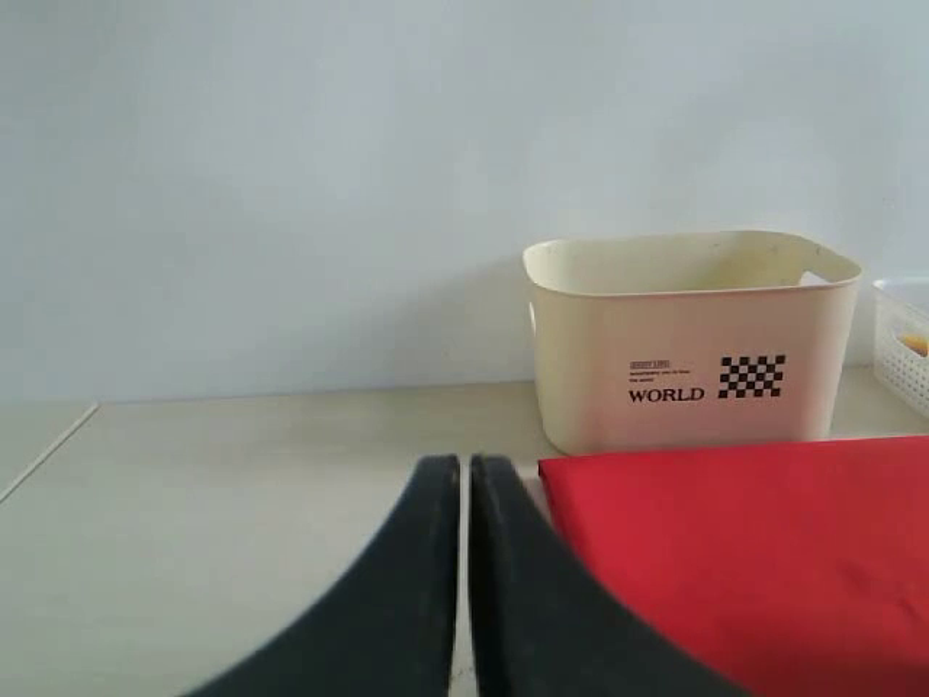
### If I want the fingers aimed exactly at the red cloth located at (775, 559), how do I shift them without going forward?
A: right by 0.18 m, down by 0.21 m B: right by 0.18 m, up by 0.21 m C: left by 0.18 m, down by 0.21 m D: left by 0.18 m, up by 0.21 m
A: right by 0.18 m, down by 0.21 m

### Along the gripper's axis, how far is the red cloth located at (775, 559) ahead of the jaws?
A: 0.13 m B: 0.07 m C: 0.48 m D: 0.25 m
D: 0.25 m

